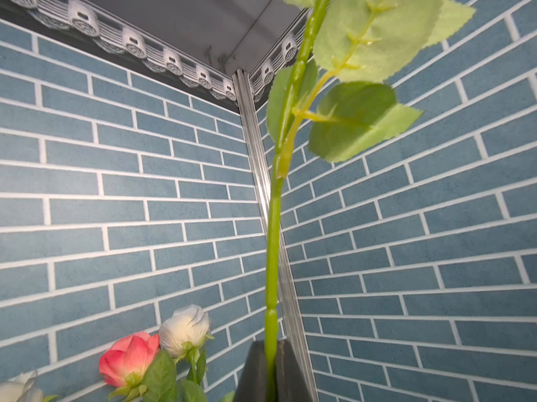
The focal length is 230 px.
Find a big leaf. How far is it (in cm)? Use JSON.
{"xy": [159, 380], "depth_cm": 28.0}
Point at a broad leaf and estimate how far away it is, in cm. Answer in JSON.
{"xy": [387, 27], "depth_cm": 6.8}
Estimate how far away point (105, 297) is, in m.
0.331
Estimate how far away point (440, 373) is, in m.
0.357
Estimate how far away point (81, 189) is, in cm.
34.0
